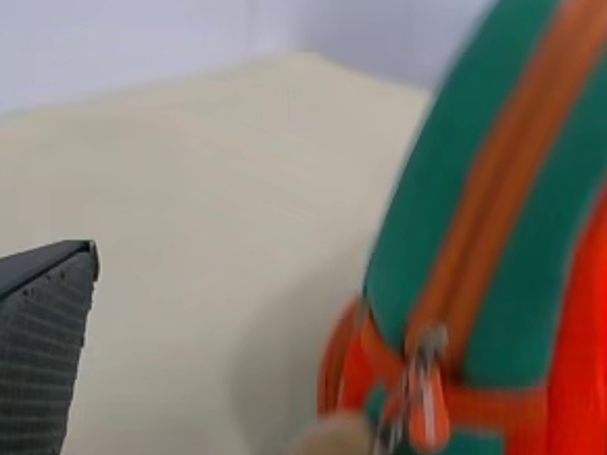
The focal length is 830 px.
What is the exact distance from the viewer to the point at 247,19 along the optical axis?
0.853 metres

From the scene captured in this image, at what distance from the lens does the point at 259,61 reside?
33.74 inches

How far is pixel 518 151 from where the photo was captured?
195mm

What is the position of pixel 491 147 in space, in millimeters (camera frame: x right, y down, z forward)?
(46, -20, 199)

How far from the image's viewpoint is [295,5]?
885 millimetres

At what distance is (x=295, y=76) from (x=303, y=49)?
10.3 cm

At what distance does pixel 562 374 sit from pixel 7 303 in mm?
188

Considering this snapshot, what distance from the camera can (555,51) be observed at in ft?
0.626

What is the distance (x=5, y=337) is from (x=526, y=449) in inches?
7.02

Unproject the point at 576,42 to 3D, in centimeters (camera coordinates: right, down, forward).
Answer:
(6.3, -4.3, 18.9)

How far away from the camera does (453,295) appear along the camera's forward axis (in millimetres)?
210

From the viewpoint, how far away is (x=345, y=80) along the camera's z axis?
817 millimetres

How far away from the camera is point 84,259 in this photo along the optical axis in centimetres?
10.0
